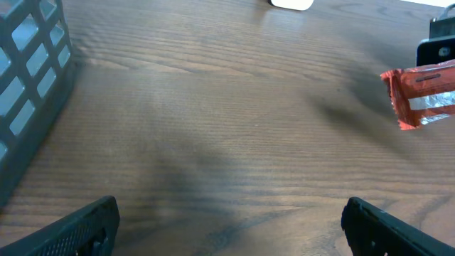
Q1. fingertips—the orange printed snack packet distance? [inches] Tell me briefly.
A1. 7.5 inches away.

